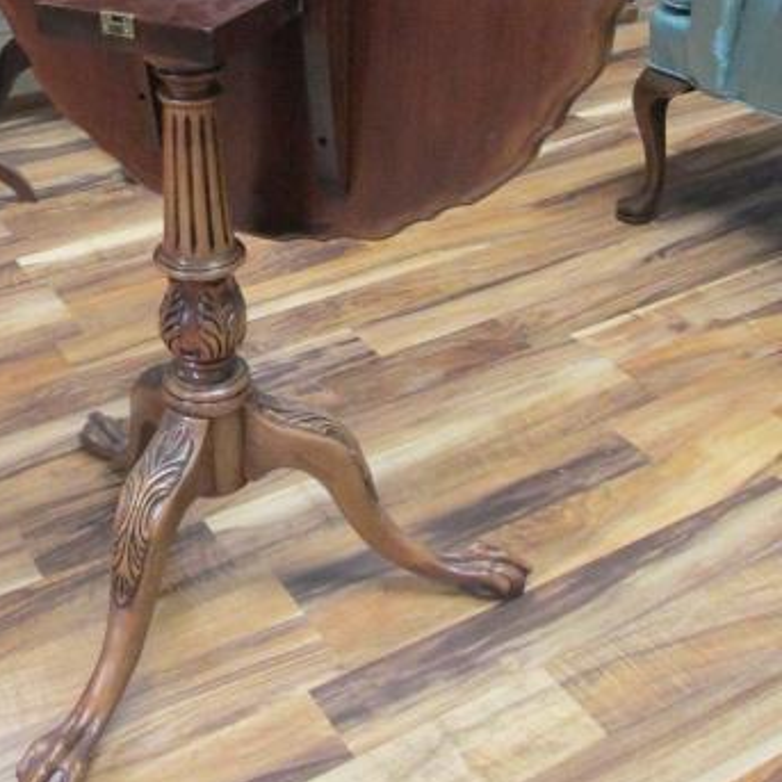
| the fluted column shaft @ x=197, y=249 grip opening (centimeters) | 7.9 |
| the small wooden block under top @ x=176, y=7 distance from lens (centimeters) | 137.9 |
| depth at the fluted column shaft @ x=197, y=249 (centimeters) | 156.2 |
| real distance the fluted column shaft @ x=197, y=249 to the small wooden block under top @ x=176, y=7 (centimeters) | 27.4 |
